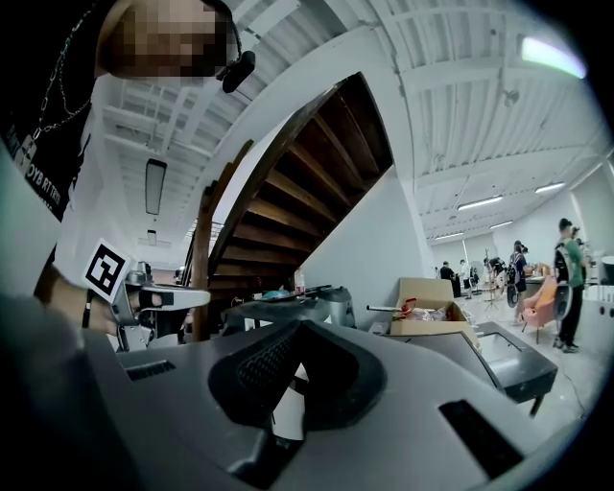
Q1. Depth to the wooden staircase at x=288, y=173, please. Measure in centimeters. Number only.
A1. 113.7

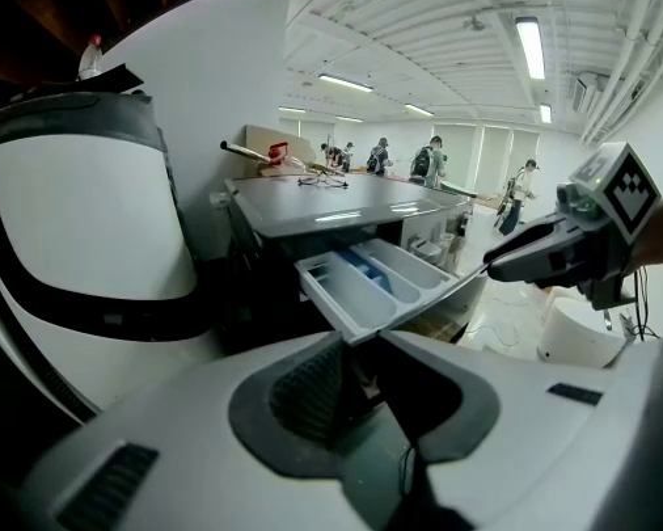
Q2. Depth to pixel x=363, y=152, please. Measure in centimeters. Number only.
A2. 544.5

